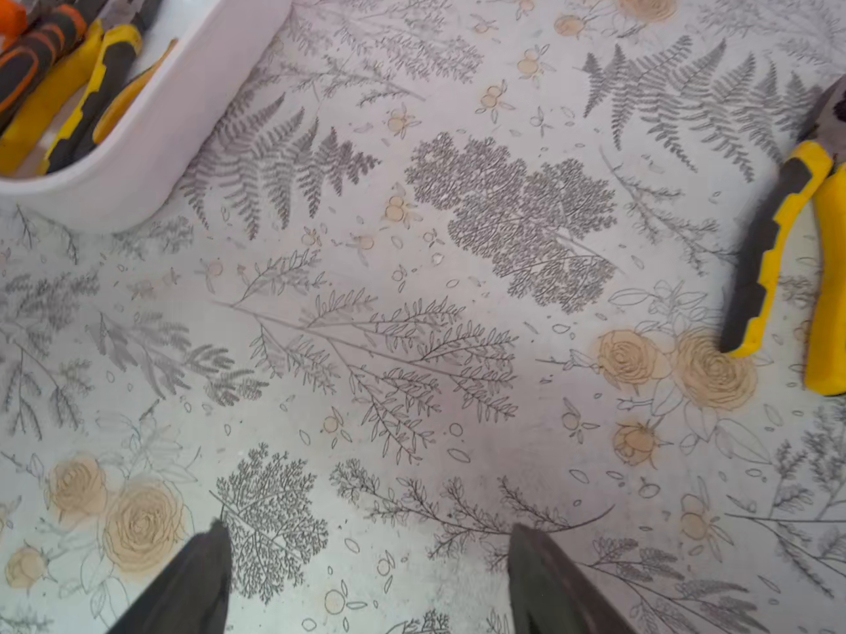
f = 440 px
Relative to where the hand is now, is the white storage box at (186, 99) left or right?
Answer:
left
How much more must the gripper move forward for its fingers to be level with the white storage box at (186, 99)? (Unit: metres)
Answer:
0.202 metres
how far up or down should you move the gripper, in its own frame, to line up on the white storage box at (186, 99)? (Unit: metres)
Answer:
up: 0.076 metres
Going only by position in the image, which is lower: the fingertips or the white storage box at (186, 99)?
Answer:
the fingertips
